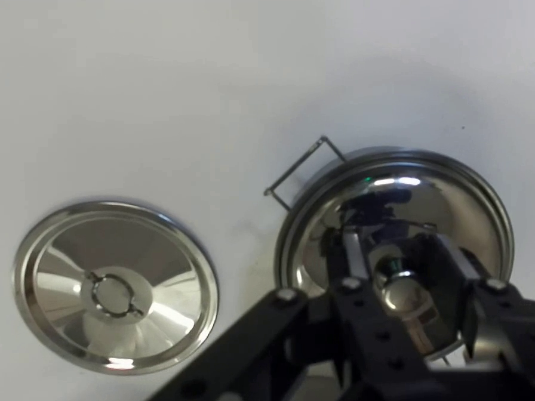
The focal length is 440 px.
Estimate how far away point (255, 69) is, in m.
0.192
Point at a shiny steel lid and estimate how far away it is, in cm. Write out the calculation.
Location: (114, 282)
Edge pixels: (15, 287), (216, 287)
Apparent size = 216 - 15 = 201 px
Physical size ~ 9.9 cm
Depth = focal length * physical size / apparent size = 440 * 9.9 / 201 = 21.7 cm
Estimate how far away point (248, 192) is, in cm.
21.2
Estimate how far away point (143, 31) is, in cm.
18.4
